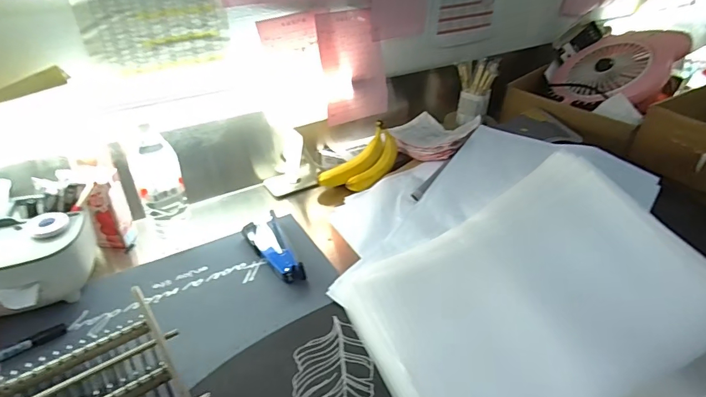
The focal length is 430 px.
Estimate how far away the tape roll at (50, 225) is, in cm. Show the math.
Endpoints: (26, 230), (69, 219)
Actual span ≈ 6.3 cm
Apparent span = sqrt((69 - 26)^2 + (230 - 219)^2) = 44 px
Depth = focal length * actual span / apparent span = 430 * 6.3 / 44 = 61.6 cm
